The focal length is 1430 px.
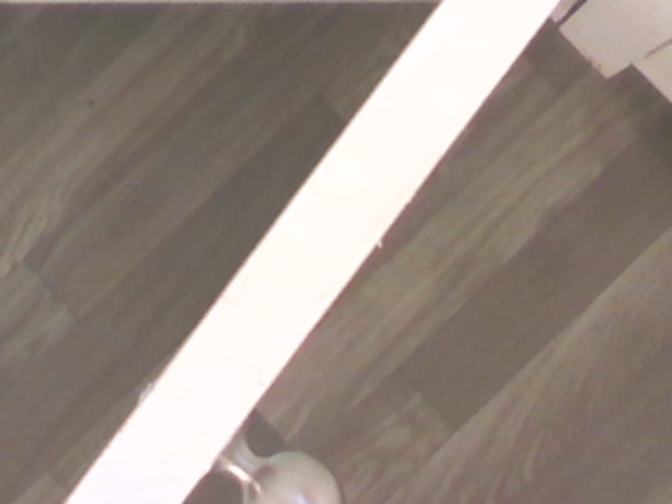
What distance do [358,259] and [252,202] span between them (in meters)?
0.789

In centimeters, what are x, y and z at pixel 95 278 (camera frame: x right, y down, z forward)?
(-18.2, 2.0, 108.4)

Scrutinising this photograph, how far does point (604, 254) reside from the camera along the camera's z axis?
1.111 meters

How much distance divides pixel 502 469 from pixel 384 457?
89mm

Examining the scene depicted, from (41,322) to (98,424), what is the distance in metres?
0.088

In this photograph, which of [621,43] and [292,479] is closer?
[292,479]

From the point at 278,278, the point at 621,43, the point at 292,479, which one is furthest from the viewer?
the point at 621,43

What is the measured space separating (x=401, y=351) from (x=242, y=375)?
799 millimetres

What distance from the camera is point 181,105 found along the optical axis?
1.086 meters

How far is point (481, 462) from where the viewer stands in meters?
1.103

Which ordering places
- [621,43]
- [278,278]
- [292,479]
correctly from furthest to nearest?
[621,43] → [292,479] → [278,278]

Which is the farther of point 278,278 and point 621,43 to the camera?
point 621,43

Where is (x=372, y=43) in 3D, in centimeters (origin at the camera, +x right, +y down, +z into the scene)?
(2.8, -15.9, 109.3)

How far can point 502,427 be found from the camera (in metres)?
1.104

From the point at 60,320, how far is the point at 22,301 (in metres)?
0.032

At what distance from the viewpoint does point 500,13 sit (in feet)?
1.021

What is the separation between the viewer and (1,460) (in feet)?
3.539

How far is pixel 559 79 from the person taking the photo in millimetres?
1106

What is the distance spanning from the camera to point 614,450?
1.108 m

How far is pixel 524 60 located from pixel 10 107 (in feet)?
1.295

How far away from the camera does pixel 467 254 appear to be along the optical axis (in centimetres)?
110.2

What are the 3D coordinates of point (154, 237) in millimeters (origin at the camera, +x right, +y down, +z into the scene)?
(-138, -11, 1087)
